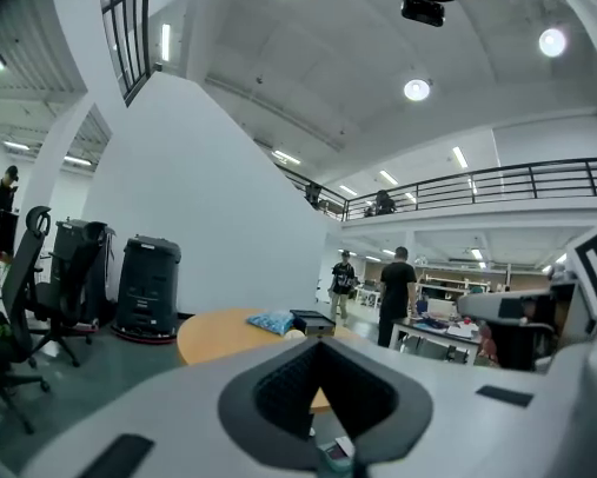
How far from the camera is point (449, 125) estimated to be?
268.5 cm

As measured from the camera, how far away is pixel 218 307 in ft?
7.380

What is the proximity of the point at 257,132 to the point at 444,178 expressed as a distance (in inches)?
210.80

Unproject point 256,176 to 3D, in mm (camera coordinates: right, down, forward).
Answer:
(-629, -921, 2546)

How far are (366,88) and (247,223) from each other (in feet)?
13.108

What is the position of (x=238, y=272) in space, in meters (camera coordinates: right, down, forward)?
(-0.838, 0.457, 2.414)

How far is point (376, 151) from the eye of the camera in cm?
431.0

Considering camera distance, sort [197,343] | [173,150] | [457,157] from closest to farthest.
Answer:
1. [197,343]
2. [173,150]
3. [457,157]

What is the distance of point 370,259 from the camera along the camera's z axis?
5.497 metres

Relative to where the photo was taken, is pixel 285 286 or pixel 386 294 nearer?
pixel 386 294

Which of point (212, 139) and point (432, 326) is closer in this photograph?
point (432, 326)

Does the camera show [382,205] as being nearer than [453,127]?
No

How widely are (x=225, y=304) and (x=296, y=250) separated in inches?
53.51

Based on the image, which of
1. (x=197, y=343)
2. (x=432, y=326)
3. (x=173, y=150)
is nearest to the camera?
(x=197, y=343)

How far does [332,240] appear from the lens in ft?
17.853

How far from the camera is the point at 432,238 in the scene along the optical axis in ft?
11.025

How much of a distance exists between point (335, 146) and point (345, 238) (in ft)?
9.671

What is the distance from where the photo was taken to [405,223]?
3433 millimetres

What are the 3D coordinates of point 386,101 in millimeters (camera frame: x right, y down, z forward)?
(2000, -3365, 3377)

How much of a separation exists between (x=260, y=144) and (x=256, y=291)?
4991mm

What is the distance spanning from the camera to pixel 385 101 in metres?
3.395

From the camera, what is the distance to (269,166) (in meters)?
2.665

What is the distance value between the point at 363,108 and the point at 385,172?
2304 mm
